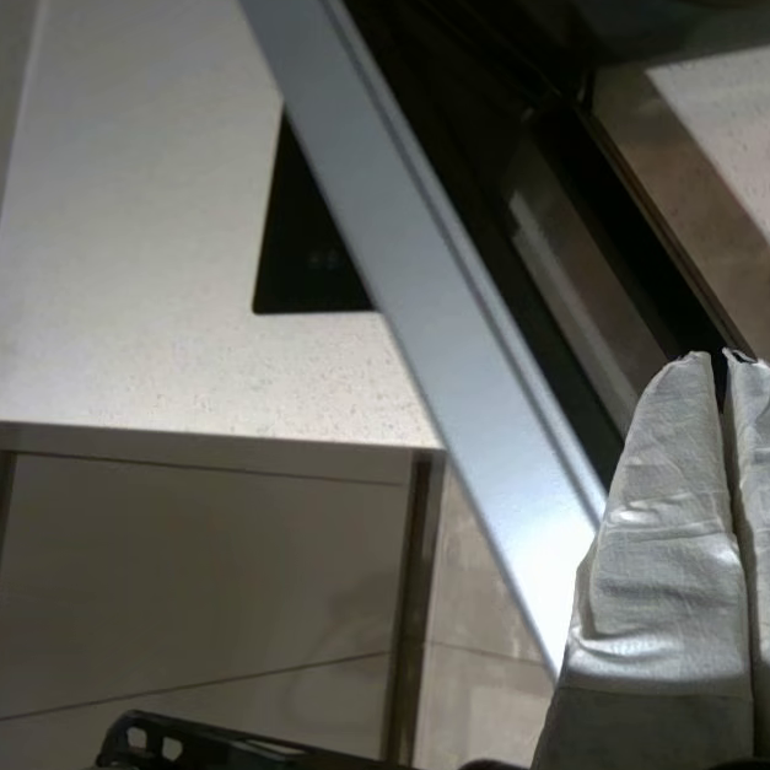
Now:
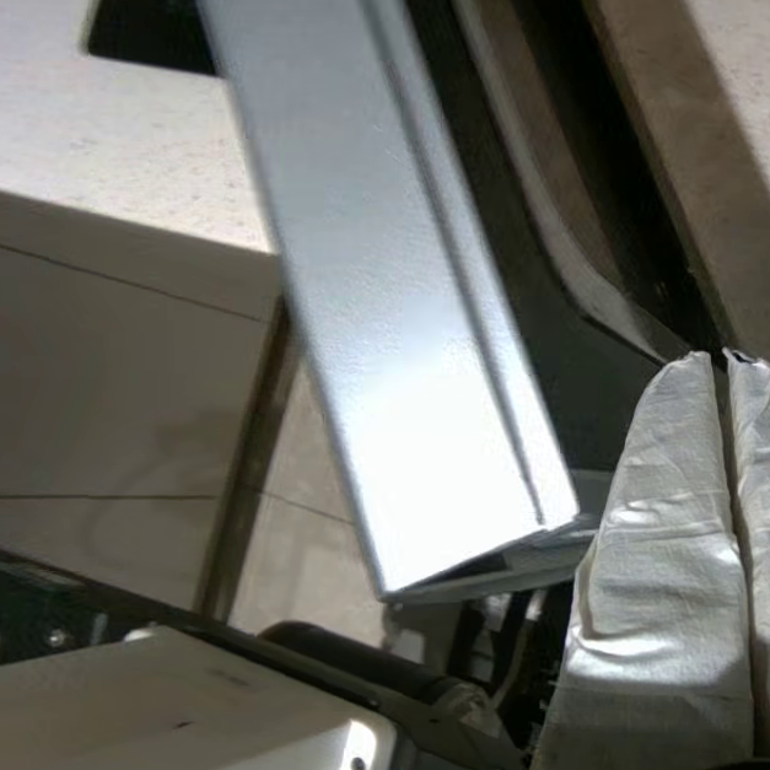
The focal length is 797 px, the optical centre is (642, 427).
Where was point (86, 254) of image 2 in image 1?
[256, 458]
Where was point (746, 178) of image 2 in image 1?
out of view
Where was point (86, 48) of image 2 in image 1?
[253, 309]
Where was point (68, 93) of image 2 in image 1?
[246, 347]
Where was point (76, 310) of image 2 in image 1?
[253, 506]
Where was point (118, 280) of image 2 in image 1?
[282, 474]
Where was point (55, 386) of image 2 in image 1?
[244, 576]
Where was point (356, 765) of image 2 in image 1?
out of view
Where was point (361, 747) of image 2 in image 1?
out of view
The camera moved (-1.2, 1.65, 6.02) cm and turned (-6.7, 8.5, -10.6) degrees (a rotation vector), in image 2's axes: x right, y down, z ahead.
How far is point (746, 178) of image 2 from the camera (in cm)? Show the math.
In image 1: out of view, so can't triangulate
Depth: about 39.2 cm
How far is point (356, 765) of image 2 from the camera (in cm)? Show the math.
In image 1: out of view, so can't triangulate
Depth: about 44.7 cm
